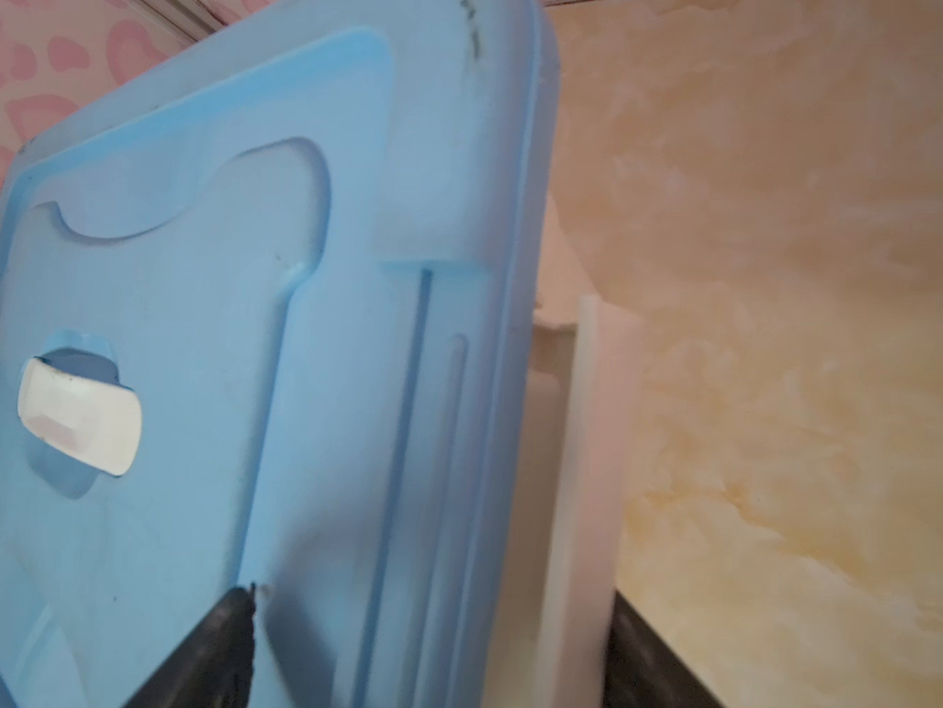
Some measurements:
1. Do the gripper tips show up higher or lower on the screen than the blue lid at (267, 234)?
lower
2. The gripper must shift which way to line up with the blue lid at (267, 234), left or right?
left
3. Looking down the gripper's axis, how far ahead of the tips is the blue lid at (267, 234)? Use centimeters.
5.4
